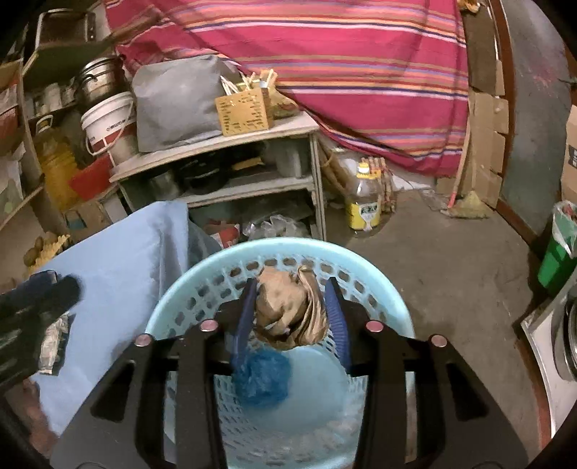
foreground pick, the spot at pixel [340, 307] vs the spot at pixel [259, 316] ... The spot at pixel [340, 307].
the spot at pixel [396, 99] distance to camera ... 81.9 cm.
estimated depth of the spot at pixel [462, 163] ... 93.0 cm.
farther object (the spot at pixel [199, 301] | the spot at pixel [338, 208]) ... The spot at pixel [338, 208].
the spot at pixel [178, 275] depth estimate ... 31.3 cm.
